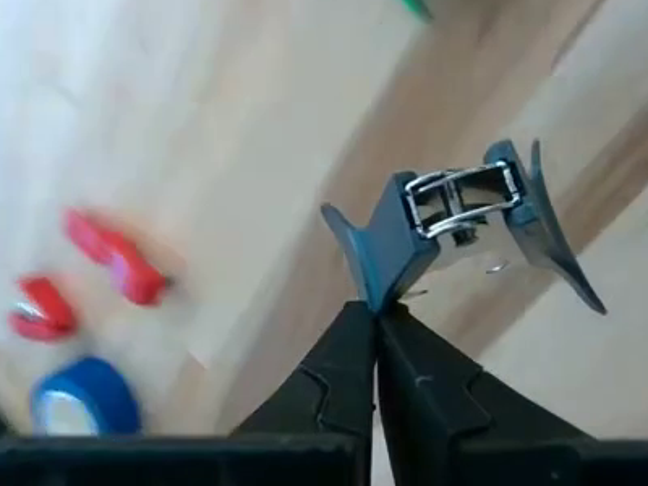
What's the 3D distance the spot at column 127, row 38 to the blue staple remover near column 472, row 225?
A) 213 mm
B) 462 mm
C) 98 mm
D) 1002 mm
Answer:
A
which is deeper the spot at column 88, row 198 or the blue staple remover near column 472, row 225
A) the blue staple remover near column 472, row 225
B) the spot at column 88, row 198
Answer:
B
please estimate depth for the spot at column 25, row 366
A) 508 mm
B) 224 mm
C) 337 mm
Answer:
C
